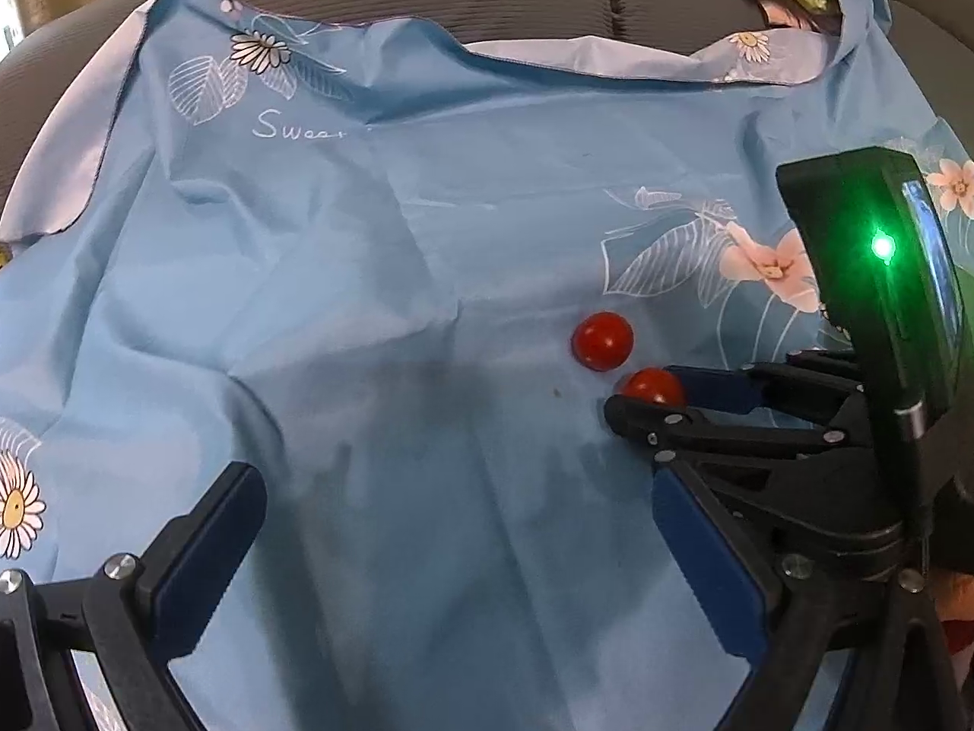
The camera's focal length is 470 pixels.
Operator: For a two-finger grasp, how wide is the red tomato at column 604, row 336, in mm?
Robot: 31 mm
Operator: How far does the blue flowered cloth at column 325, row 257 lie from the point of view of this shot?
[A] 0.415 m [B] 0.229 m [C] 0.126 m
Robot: [B]
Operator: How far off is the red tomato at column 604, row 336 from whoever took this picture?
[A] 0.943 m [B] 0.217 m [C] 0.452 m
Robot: [B]
